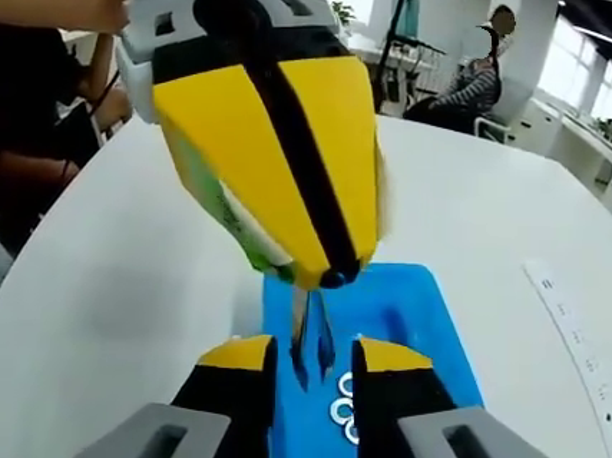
Q: What is the depth value of the point at <293, 437>?
A: approx. 15.7cm
Q: Tell me the distance from the camera to the point at <91, 279>.
A: approx. 21.1cm
Q: I need to know if the point at <506, 291> is closer than 20cm to the camera.
A: no
Q: Looking at this photo, what's the depth of the point at <320, 7>?
A: approx. 8.4cm
